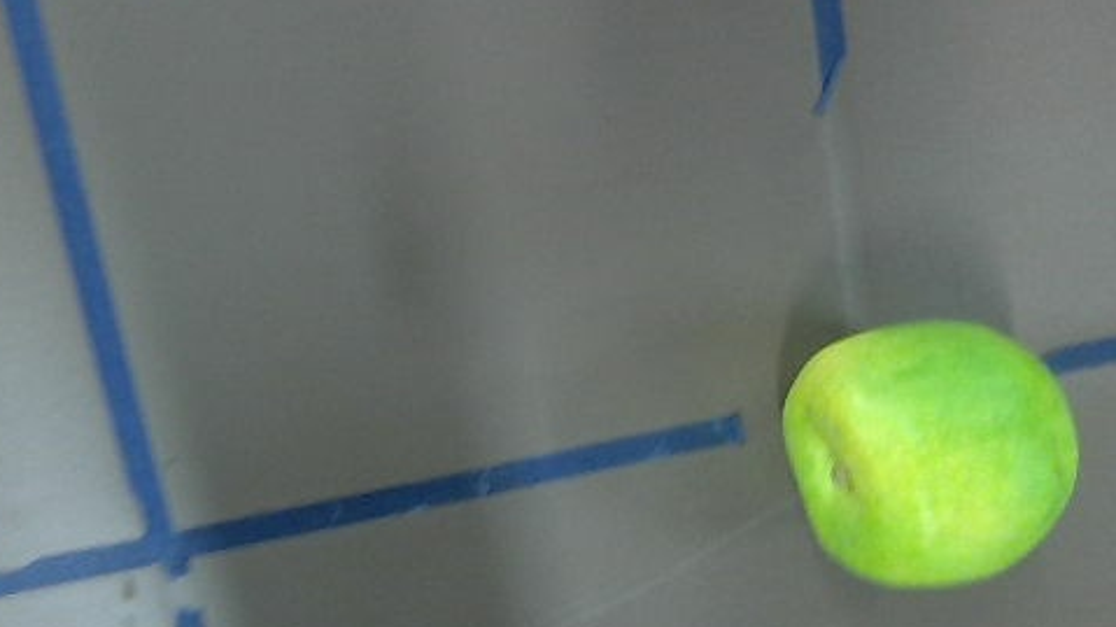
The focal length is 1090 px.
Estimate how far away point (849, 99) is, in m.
0.35
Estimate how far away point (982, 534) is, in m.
0.33
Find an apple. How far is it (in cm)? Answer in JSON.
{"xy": [958, 499], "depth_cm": 32.5}
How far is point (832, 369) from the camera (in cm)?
34.6
